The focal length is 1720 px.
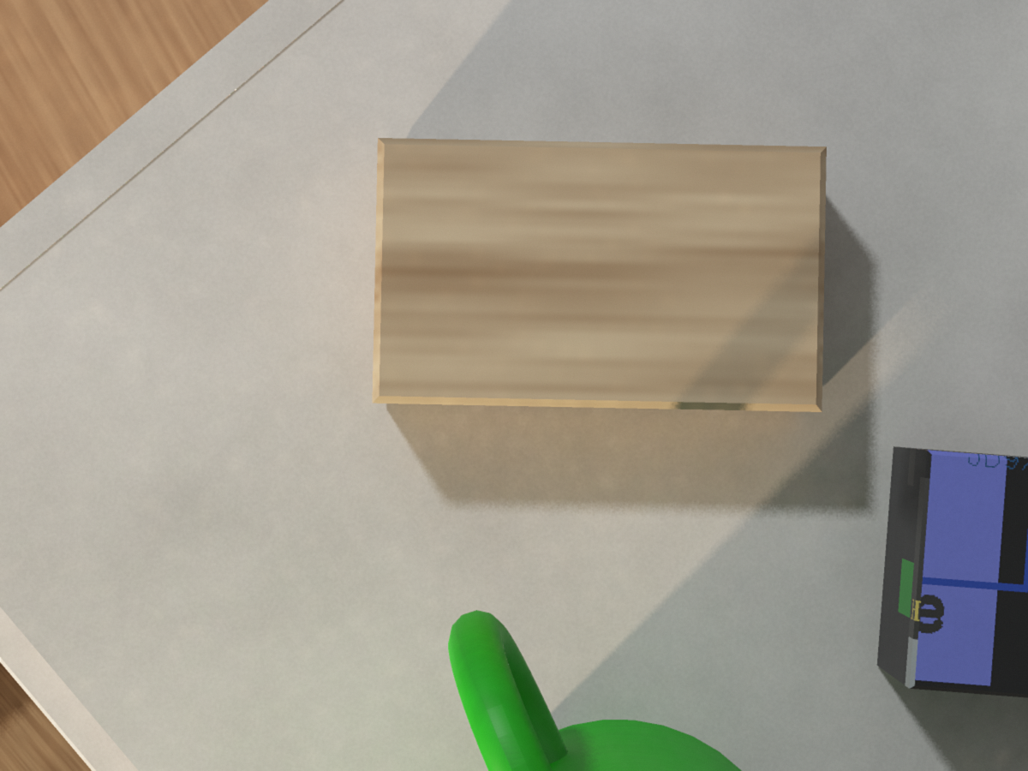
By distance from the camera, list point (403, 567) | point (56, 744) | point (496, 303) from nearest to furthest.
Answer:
point (496, 303), point (403, 567), point (56, 744)

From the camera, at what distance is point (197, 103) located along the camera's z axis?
0.38 meters

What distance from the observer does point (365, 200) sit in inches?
14.82

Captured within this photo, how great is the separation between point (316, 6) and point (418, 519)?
0.11 metres

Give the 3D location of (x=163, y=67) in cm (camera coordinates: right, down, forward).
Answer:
(-17.0, -15.4, 83.2)

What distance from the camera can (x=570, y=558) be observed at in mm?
376

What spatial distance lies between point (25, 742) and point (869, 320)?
1.299 ft

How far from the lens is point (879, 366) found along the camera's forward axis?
14.80 inches

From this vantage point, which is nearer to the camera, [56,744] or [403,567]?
[403,567]

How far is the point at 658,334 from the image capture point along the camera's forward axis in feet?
1.14

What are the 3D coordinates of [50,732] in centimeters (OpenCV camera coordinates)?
(-17.2, 12.9, 63.7)

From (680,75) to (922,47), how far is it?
53mm

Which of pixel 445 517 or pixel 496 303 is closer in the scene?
pixel 496 303

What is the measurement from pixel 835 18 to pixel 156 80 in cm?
52.0

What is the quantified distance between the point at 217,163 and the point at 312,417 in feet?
0.20

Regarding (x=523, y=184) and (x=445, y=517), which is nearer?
(x=523, y=184)

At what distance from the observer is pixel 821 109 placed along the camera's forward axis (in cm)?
37.7

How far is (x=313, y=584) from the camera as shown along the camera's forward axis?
0.38 metres

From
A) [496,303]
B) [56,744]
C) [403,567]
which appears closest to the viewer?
[496,303]

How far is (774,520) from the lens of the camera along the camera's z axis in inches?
14.79

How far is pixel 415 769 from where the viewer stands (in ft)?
1.23

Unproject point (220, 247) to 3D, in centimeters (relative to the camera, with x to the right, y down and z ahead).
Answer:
(-6.4, -3.0, 37.6)

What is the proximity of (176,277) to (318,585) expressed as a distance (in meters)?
0.07
